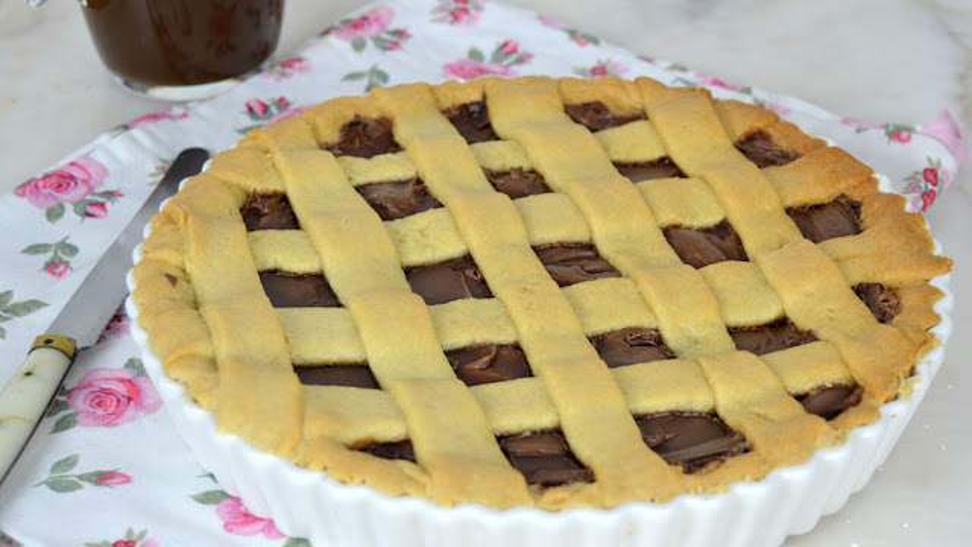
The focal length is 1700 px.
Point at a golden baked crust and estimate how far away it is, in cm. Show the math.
Pixel: (529, 303)
Edge pixels: (134, 297), (936, 290)
Size in pixels = sqrt((936 - 134)^2 + (297 - 290)^2) = 802 px
Actual size ≈ 26.5 cm
Depth = focal length * actual size / size in pixels = 1700 * 26.5 / 802 = 56.2 cm
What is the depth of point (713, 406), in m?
0.530
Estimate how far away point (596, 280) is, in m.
0.568
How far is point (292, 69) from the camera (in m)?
0.770
